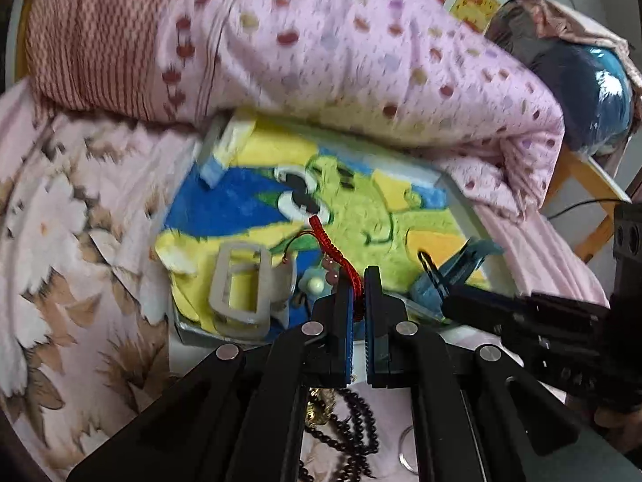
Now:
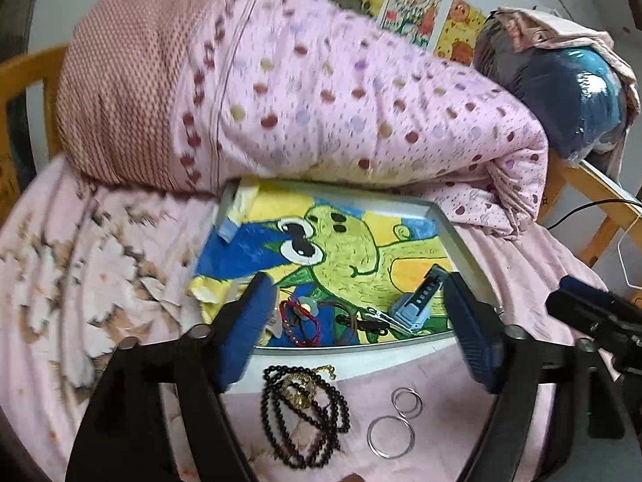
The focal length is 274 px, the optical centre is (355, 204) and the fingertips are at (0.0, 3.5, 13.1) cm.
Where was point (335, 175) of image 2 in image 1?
[352, 120]
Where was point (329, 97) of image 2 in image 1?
[364, 26]
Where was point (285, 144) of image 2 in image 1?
[303, 69]
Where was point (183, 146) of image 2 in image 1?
[170, 57]
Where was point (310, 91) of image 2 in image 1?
[342, 15]
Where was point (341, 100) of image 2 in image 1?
[376, 32]
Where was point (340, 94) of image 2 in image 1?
[375, 27]
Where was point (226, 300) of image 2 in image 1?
[213, 271]
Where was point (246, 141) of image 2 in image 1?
[254, 56]
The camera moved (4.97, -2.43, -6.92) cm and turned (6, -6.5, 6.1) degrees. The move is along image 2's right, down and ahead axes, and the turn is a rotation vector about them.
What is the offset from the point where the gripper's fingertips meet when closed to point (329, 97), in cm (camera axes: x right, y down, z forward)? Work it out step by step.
In image 1: (364, 26)
Lens distortion: significant, but it mostly cancels in the depth
Corrected for the turn = (364, 26) rotated by (-6, 6.5, -6.1) degrees = (377, 62)
Disparity in x = 377 - 329 = 48 px
Pixels from centre = 377 - 355 = 22 px
Depth = (focal length * move right - pixels from centre * move ahead) / disparity = (274 * 4.97 - 22 * (-6.92)) / 48 = (1361.78 - (-152.24)) / 48 = 1514.02 / 48 = 31.5 cm
Right of the camera ~ -3.1 cm
Down from the camera ~ -13.1 cm
From the fingertips = (right, down, depth) - fingertips = (-3.1, -13.1, 31.5) - (0.0, 3.5, 13.1) = (-3.1, -16.6, 18.4) cm
Between the fingers? no
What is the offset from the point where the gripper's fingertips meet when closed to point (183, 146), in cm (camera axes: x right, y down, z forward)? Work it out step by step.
In image 1: (170, 57)
Lens distortion: too large to triangulate
Estimated depth ~ 27.1 cm
Right of the camera ~ -20.2 cm
Down from the camera ~ -6.9 cm
From the fingertips = (right, down, depth) - fingertips = (-20.2, -6.9, 27.1) - (0.0, 3.5, 13.1) = (-20.2, -10.4, 14.0) cm
Between the fingers? no
